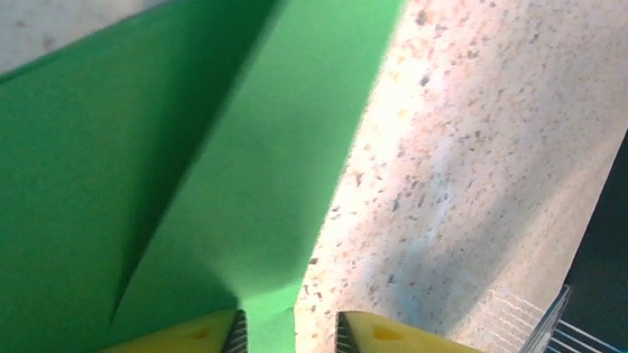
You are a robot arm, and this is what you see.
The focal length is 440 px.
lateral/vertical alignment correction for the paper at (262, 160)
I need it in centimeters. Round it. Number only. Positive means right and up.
[-1, 4]

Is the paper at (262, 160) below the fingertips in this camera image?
no

